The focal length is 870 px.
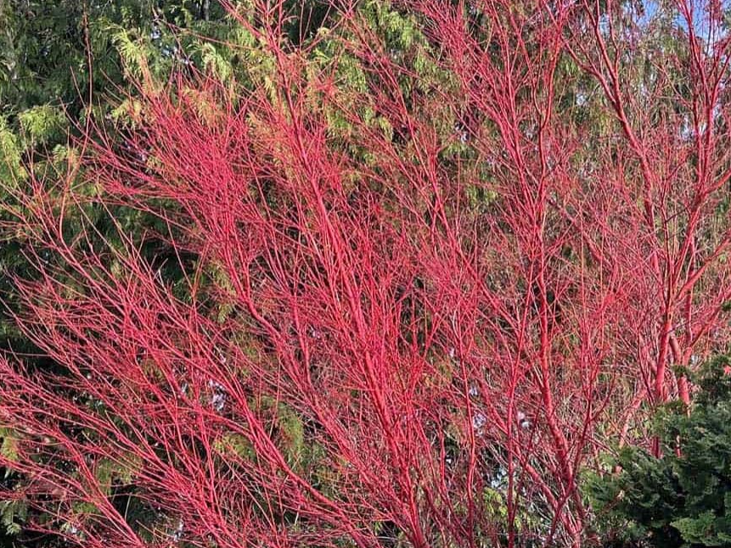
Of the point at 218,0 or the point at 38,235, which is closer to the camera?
the point at 38,235

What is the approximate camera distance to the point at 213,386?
3.87 m

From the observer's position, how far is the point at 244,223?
3920 millimetres

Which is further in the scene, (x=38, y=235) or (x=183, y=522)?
(x=38, y=235)

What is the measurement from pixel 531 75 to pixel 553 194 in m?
0.73

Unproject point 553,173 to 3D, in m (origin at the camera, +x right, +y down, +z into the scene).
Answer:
(0.87, -0.47, 3.97)

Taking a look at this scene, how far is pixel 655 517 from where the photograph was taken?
116 inches

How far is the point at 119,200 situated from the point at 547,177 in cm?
295

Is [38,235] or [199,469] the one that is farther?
[38,235]

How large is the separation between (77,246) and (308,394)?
3.29m

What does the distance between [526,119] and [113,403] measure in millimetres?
2346

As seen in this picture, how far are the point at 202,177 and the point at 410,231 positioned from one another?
937 mm

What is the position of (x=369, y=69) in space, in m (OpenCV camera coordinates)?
(0.03, -1.27, 5.36)

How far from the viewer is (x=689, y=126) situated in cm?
456

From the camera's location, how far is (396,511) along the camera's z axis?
3.05 metres

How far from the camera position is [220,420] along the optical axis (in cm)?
341

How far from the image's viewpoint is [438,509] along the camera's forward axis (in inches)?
130

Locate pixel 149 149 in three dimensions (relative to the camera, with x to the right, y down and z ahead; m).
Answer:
(-1.23, -0.72, 5.11)

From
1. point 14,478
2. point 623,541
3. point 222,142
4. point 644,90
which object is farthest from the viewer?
point 14,478

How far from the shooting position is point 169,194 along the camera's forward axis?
4.18 metres

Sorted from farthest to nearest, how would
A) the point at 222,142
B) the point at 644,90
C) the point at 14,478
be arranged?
the point at 14,478
the point at 644,90
the point at 222,142

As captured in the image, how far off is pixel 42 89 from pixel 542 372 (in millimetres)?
4669

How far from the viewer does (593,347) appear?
3.56 meters
